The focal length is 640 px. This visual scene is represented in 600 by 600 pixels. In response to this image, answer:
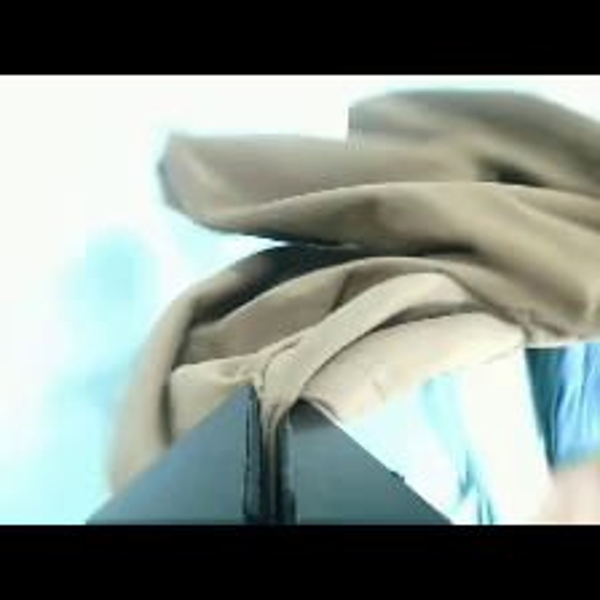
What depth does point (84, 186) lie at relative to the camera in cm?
39.6

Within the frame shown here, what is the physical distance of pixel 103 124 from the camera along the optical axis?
1.336ft

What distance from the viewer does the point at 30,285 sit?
36.9 cm

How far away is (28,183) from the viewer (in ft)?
1.22

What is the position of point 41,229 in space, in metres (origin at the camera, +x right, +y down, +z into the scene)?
(-0.139, -0.048, 0.375)

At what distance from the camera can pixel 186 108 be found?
1.484 feet

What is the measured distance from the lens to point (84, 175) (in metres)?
0.40

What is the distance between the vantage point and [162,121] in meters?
0.44

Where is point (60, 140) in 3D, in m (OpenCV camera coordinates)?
(-0.132, -0.102, 0.386)

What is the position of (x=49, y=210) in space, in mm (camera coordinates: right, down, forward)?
(-136, -59, 379)

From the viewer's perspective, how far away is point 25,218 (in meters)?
0.37

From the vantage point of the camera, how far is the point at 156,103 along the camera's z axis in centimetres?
43.6
